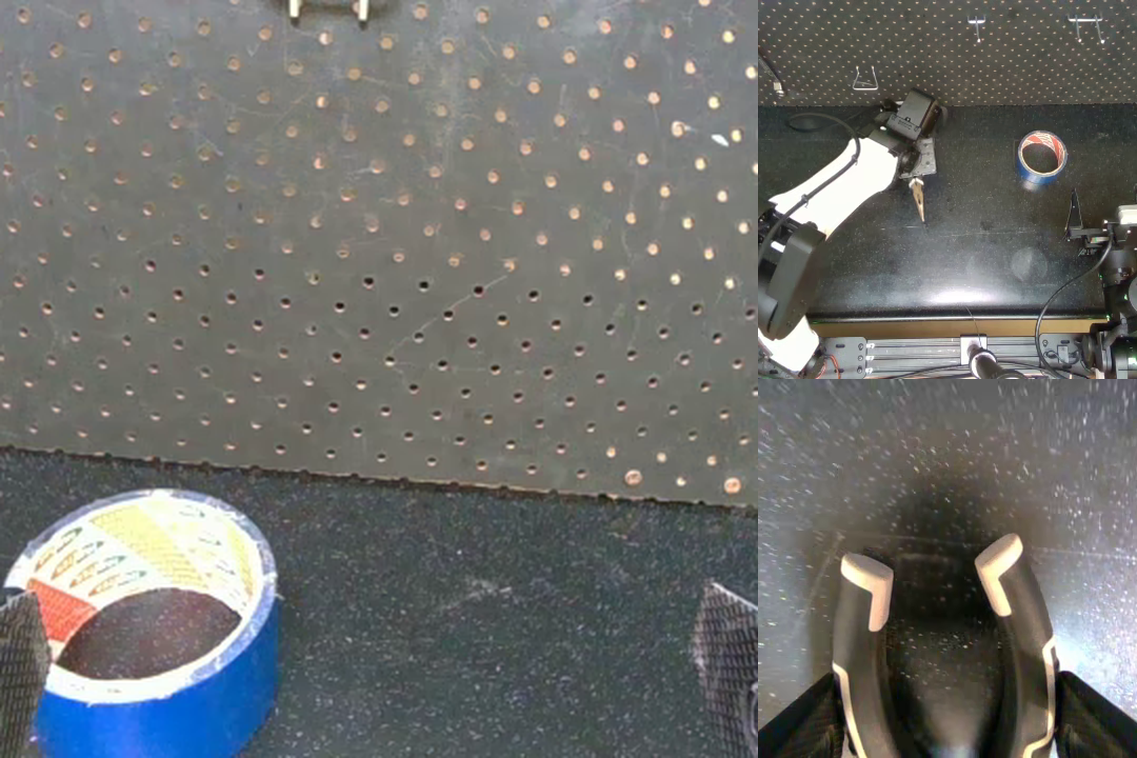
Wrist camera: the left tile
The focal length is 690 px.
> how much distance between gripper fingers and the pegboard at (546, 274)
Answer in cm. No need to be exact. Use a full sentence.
From the fingertips, the distance to the pegboard at (546, 274) comes to 24 cm.
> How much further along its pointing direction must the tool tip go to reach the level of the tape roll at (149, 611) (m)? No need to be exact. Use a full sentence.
Along the gripper's pointing direction, the tape roll at (149, 611) lies ahead of the fingertips by 0.13 m.
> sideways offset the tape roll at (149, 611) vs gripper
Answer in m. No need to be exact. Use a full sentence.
To line the gripper up with the tape roll at (149, 611), it needs to move 0.09 m to the left.
